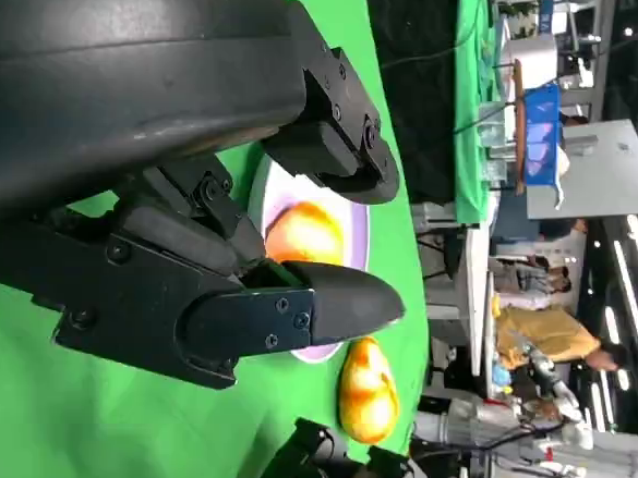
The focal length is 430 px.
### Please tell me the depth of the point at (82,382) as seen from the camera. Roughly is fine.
~0.2 meters

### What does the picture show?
A black robotic gripper is over a green table with a yellow-orange item on a pale plate and another beside it, with a busy indoor space behind.

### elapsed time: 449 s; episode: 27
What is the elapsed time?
The elapsed time is 449 s.

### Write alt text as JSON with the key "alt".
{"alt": "Black robot gripper above a green table with a pale plate and yellow-orange food-like items"}

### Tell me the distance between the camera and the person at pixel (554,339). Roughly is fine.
~2.5 meters

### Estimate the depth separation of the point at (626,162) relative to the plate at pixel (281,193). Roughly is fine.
~1.1 meters

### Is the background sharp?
No, the background looks somewhat blurry.

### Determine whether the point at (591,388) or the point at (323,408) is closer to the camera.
the point at (323,408)

